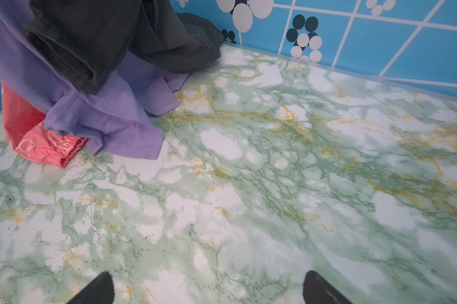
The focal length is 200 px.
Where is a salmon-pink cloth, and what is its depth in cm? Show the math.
Position in the image: (44, 147)
Opposite edges: (2, 112), (70, 158)
Apparent span = √((70 - 2)² + (158 - 112)²) = 82 px
Actual span ≈ 14.4 cm
Distance from the camera = focal length × actual span / apparent span = 200 × 14.4 / 82 = 35.1 cm
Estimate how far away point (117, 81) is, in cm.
31.4
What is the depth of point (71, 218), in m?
0.308
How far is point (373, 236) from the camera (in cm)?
22.9
